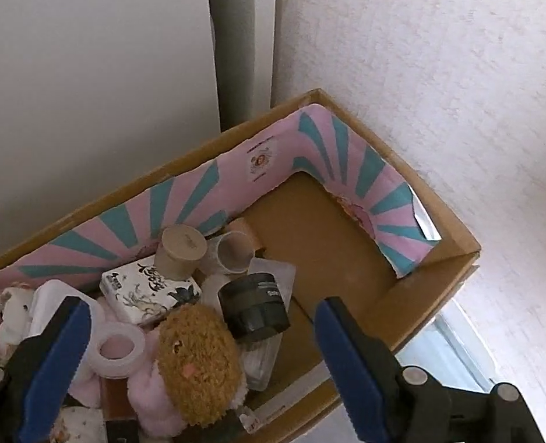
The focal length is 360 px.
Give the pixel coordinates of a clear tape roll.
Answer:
(117, 346)

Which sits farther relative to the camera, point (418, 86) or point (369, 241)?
point (369, 241)

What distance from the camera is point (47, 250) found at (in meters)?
0.189

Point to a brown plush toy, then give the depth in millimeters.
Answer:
[197,374], 173 millimeters

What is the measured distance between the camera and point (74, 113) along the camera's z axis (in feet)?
0.636

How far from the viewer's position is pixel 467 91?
0.505ft

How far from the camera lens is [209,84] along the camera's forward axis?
25.4 centimetres

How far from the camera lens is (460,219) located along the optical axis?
0.204m

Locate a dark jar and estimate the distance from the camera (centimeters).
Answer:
(255, 297), 20.9 centimeters

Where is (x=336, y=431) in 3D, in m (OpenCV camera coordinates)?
(0.055, 0.158, 0.237)

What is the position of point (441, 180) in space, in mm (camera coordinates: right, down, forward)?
(104, -23, 200)

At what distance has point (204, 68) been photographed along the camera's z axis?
0.239m

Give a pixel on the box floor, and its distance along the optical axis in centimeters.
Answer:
(317, 231), 30.4 centimeters

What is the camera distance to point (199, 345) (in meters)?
0.180

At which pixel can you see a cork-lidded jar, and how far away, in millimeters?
(182, 250), 247 millimeters

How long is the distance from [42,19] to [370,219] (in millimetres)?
260

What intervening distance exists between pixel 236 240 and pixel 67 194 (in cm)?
13.9

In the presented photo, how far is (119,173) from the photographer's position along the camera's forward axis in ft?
0.858

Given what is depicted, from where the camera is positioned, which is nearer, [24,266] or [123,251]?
[24,266]

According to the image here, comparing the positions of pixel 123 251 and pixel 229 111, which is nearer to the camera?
pixel 123 251

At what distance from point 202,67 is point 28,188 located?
0.152 m

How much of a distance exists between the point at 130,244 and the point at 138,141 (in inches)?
3.11
